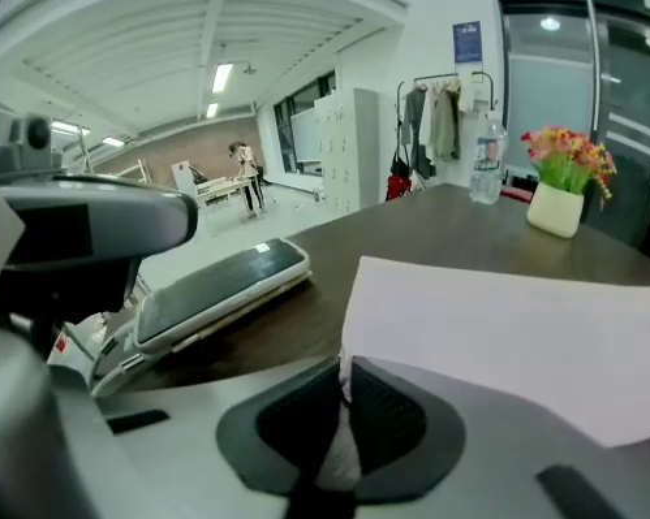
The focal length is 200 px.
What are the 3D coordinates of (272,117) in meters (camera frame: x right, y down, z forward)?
(-1.661, -4.311, 5.202)

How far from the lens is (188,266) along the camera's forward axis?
278.8 centimetres

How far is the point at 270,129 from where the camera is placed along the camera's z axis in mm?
5432

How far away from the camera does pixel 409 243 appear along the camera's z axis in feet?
0.802

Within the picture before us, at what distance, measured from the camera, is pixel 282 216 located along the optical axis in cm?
377.7

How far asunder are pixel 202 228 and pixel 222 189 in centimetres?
138.8

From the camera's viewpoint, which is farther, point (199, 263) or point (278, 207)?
point (278, 207)

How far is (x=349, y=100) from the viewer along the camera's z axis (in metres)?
2.071

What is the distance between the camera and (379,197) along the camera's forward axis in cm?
293.0

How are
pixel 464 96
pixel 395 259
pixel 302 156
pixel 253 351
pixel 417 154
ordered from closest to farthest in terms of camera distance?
pixel 253 351
pixel 395 259
pixel 464 96
pixel 417 154
pixel 302 156

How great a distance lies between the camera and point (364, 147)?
7.917 feet

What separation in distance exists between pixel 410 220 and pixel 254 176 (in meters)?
4.051

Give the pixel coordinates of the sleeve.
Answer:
(512, 328)

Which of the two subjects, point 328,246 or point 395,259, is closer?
point 395,259

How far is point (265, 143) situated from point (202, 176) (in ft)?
7.445

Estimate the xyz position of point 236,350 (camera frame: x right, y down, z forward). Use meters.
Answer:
(-0.072, 0.072, 0.143)

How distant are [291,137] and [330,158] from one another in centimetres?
309.4

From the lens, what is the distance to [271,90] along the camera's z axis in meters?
4.315
